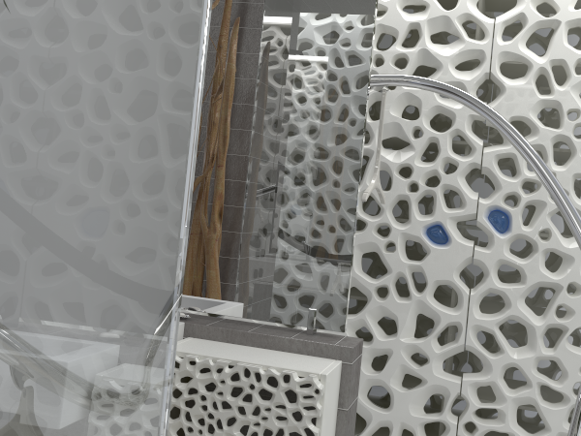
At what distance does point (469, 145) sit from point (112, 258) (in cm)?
440

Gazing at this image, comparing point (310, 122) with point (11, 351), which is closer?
point (11, 351)

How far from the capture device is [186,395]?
7.83ft

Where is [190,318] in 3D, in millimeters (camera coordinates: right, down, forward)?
(-321, 320, 2756)

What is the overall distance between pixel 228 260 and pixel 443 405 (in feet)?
8.95

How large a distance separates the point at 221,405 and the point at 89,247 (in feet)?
5.34

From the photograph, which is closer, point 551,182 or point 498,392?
point 551,182

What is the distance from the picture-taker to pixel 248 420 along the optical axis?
2.34 meters

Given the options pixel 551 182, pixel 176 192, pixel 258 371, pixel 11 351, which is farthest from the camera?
pixel 551 182

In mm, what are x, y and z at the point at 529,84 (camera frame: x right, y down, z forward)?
(1297, -727, 4720)

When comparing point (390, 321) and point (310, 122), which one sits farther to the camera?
point (390, 321)

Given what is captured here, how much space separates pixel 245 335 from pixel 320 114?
28.4 inches

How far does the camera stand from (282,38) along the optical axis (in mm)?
2723

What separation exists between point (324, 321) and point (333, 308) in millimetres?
48

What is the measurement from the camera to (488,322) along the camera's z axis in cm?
477

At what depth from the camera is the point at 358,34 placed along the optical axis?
2.67 metres

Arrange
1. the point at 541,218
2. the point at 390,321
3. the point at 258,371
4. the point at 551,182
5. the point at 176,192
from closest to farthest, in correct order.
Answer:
1. the point at 176,192
2. the point at 258,371
3. the point at 551,182
4. the point at 541,218
5. the point at 390,321

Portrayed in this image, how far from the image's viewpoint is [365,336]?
239 inches

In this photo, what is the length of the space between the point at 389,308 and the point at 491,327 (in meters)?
0.55

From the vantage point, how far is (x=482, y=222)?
4777 mm

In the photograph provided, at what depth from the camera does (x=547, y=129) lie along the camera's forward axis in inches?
185

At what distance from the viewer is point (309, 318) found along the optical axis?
8.81 ft

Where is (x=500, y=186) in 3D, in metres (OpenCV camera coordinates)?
(1.14, -0.18, 4.77)
